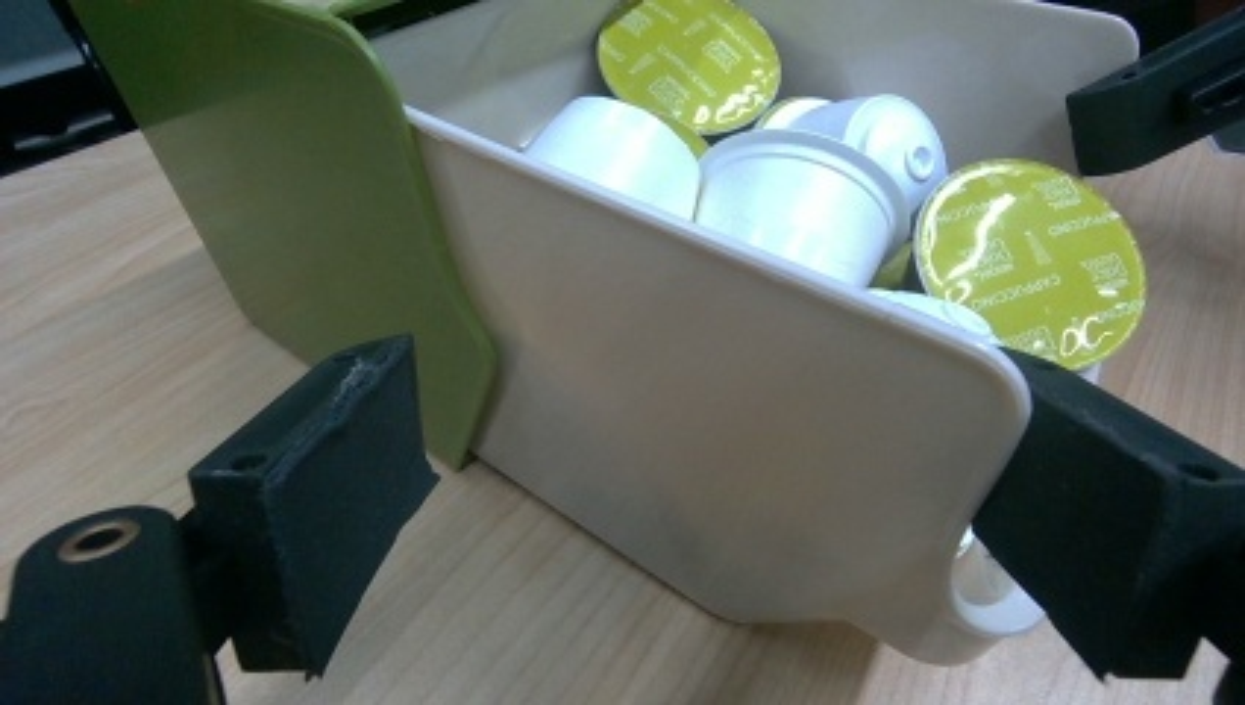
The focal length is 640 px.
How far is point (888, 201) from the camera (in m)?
0.151
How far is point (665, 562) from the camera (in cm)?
15.9
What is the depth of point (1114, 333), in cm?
14.0
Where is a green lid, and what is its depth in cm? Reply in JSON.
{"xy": [1026, 248], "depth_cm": 14.6}
